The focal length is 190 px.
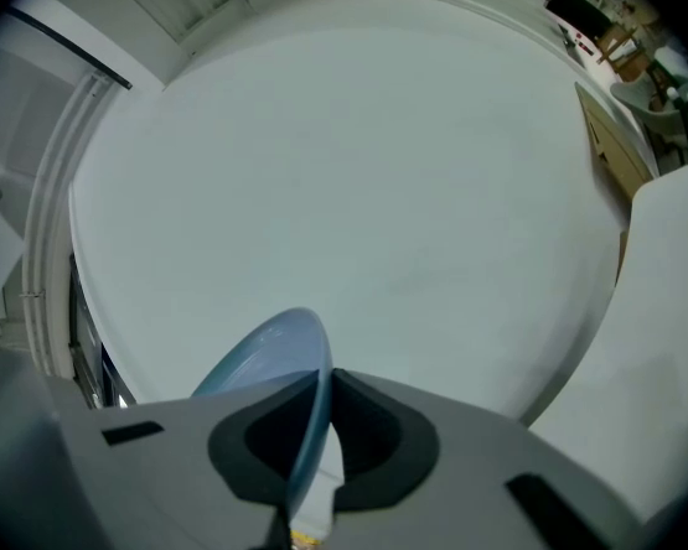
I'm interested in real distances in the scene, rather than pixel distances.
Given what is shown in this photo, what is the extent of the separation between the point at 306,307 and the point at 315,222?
0.157m

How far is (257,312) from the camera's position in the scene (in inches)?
13.51

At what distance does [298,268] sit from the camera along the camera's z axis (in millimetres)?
335

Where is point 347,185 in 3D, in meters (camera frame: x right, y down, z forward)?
(0.008, -0.167, 0.329)

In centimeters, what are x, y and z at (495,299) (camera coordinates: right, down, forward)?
(27.6, 4.2, 28.9)

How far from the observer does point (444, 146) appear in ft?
1.019

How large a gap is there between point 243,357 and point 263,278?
0.658 feet

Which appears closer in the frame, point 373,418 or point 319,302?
point 373,418

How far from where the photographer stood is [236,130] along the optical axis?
14.47 inches

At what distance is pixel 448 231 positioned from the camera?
30.6cm

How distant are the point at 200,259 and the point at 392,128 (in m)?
0.507

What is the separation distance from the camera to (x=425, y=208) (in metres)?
0.312

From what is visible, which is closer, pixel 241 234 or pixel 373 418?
pixel 373 418

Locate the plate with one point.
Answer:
(274, 363)

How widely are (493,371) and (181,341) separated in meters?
0.711

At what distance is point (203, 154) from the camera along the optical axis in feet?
1.238

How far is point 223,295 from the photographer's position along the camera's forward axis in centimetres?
35.4

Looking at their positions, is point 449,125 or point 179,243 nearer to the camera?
point 449,125
